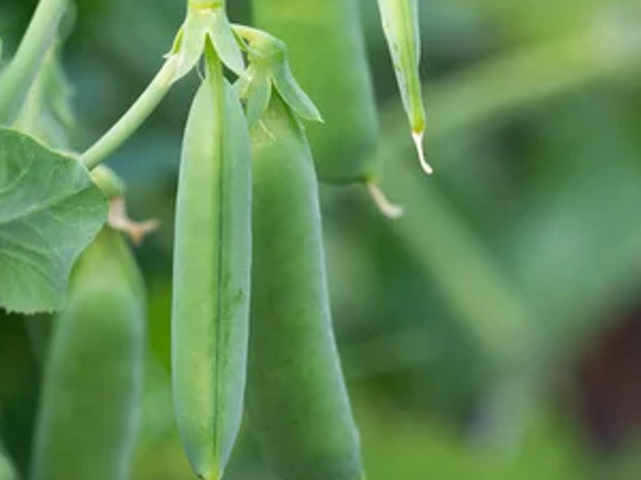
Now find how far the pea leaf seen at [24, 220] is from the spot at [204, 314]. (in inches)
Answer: 1.6 inches
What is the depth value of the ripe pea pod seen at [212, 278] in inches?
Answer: 18.5 inches
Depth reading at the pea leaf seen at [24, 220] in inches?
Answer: 19.5 inches
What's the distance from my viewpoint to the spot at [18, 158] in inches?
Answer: 19.2 inches
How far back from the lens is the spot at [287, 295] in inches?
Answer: 19.4 inches
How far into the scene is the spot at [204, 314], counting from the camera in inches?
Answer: 18.5 inches
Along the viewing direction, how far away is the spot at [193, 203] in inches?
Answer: 18.4 inches
